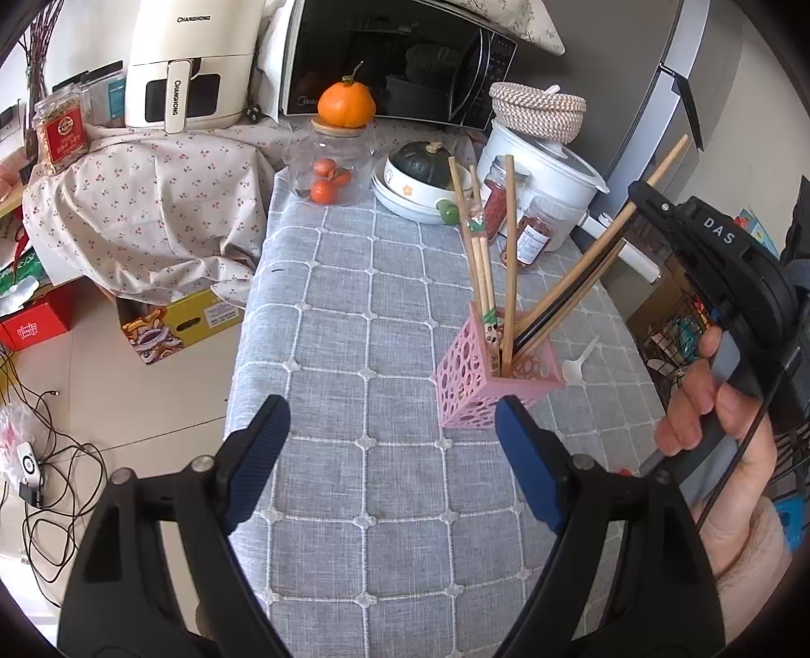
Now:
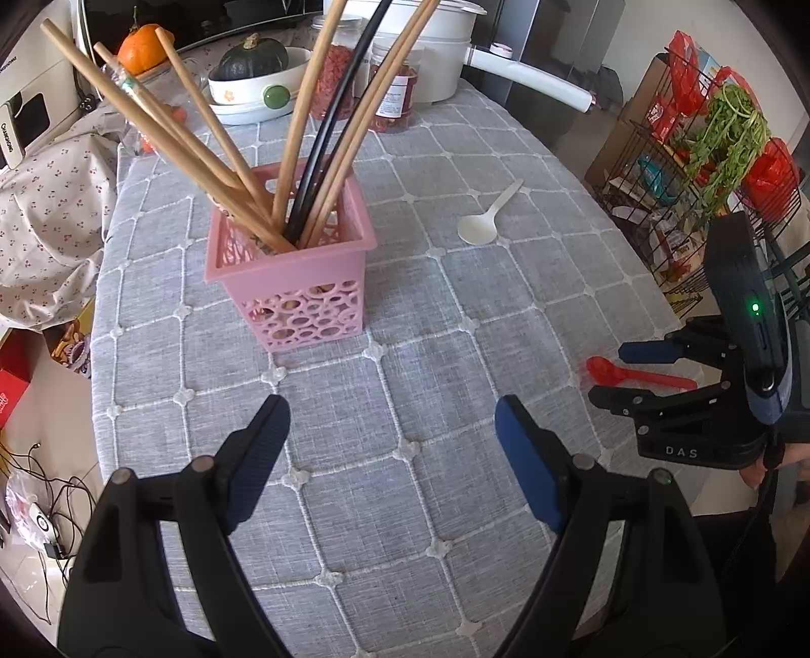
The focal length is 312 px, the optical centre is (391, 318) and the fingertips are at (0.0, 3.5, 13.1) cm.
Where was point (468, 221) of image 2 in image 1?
[567, 365]
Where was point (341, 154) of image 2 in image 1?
[557, 316]
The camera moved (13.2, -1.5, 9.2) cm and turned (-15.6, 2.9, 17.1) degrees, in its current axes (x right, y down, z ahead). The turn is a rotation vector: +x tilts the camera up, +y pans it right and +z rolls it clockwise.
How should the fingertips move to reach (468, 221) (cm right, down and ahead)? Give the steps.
Match in image 1: (567, 365)
Lens distortion: too large to triangulate
Estimated depth ~ 27.3 cm
Right of the camera ~ 7.2 cm
Down from the camera ~ -8.9 cm
Offset = (right, down, depth) - fingertips = (7.2, -8.9, 27.3) - (0.0, 3.5, 13.1) = (7.2, -12.4, 14.2) cm
Would closing now pinch that exact spot? no
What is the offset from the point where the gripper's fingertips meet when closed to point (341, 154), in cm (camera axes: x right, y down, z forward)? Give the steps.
Match in image 1: (557, 316)
Lens distortion: too large to triangulate
Estimated depth ~ 13.9 cm
Right of the camera ~ -2.5 cm
Down from the camera ~ -8.2 cm
Offset = (right, down, depth) - fingertips = (-2.5, -8.2, 13.9) - (0.0, 3.5, 13.1) = (-2.5, -11.7, 0.8) cm
Would closing now pinch that exact spot? no
